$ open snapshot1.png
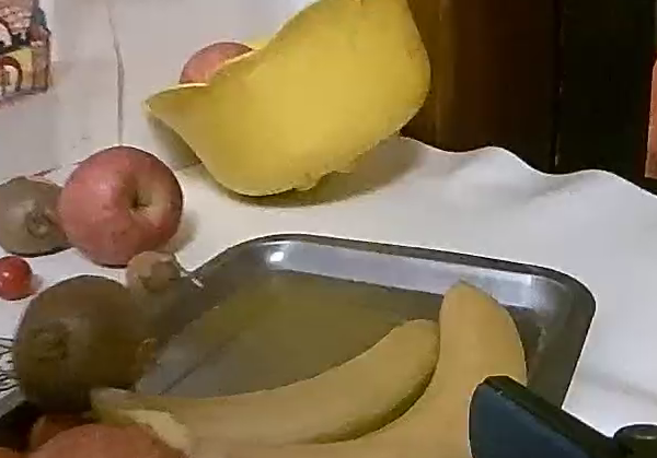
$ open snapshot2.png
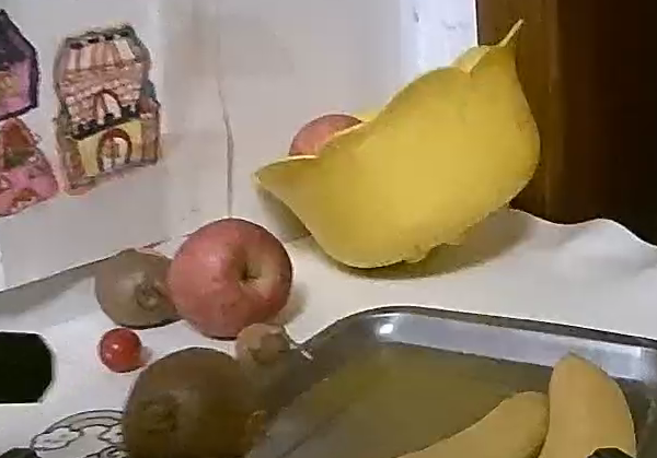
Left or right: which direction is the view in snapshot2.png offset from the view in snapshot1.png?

left

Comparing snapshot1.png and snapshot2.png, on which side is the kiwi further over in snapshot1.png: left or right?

left

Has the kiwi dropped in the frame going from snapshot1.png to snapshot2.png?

yes

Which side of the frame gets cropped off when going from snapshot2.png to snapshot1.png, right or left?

left

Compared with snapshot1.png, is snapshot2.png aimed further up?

yes

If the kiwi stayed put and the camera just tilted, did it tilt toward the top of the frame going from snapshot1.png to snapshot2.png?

yes

